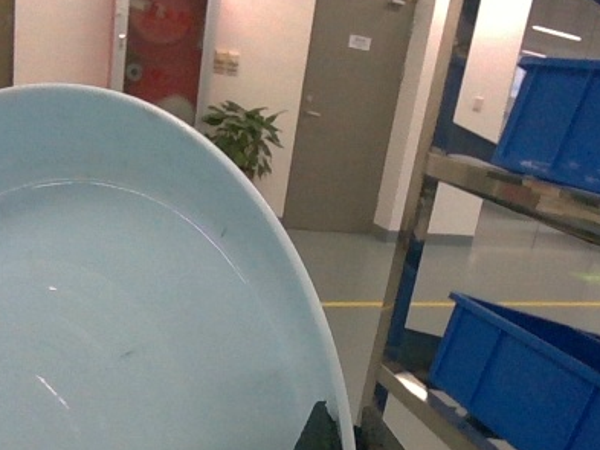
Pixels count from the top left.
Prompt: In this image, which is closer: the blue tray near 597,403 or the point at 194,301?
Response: The point at 194,301

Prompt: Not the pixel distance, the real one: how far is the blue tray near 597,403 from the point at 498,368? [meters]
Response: 0.194 m

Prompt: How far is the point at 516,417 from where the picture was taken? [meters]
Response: 0.966 m

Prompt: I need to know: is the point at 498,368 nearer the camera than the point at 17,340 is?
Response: No

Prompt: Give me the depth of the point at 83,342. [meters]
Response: 0.133 m

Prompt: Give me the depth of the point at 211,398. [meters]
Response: 0.111 m

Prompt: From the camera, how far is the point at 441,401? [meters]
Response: 1.100 m

